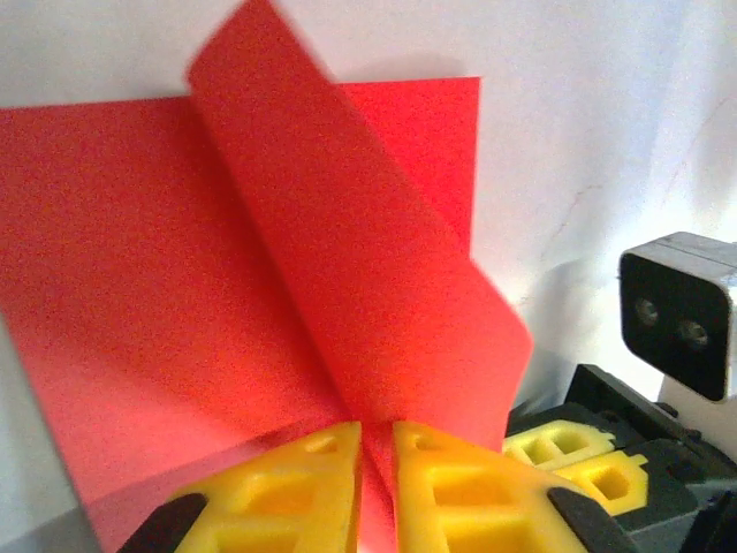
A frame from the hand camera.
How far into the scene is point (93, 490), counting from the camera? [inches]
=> ~2.9 inches.
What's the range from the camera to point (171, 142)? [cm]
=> ~6.6 centimeters.
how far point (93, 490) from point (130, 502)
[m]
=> ~0.007 meters.
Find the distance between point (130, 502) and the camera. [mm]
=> ~78 millimeters.
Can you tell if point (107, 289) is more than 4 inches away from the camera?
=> No.
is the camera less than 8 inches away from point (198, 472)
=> Yes.
